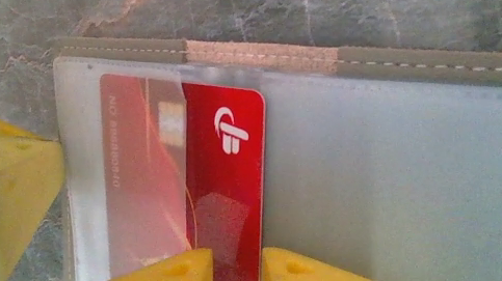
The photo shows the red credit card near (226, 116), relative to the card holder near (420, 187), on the left.
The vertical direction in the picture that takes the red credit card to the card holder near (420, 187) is down.
